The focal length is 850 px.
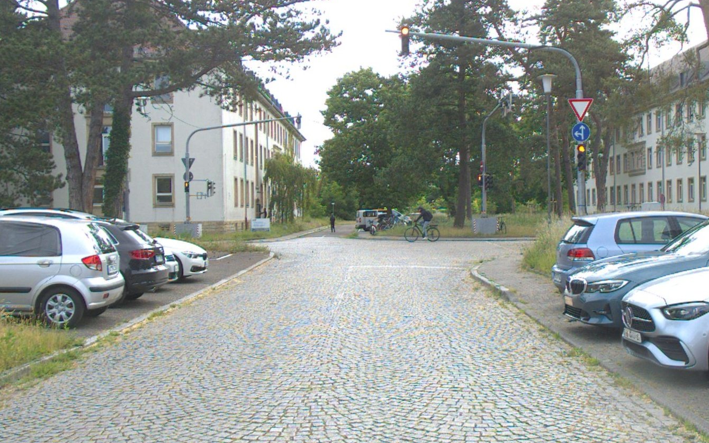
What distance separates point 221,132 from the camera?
61.3m

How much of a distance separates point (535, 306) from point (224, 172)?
162ft

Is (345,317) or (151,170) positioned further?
(151,170)

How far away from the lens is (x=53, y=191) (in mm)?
56527

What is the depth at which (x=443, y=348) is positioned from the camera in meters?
9.69

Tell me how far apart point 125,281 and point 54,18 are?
74.6 feet

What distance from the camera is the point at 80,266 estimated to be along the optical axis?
12.3m

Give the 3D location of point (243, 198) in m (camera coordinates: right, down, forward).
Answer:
(-9.00, -1.79, 70.19)

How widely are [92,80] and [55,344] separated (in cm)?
1989

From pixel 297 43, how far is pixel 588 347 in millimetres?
24072

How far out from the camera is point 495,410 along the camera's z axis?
6.61 metres

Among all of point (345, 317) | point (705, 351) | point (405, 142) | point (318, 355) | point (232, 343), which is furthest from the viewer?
point (405, 142)

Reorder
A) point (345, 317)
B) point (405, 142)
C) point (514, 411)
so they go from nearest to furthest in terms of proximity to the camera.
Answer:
1. point (514, 411)
2. point (345, 317)
3. point (405, 142)

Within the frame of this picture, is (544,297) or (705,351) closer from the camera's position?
(705,351)

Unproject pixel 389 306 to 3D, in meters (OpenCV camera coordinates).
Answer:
(0.60, 1.36, 14.27)

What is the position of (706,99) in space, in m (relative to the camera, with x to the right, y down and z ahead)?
(11.95, -3.95, 28.32)

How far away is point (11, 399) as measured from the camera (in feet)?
26.6

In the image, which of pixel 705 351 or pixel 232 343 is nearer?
pixel 705 351

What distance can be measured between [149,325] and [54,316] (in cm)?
149

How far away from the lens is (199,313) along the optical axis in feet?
47.0

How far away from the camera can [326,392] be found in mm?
7394

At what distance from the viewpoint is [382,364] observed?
28.7ft

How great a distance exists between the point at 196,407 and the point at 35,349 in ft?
12.2
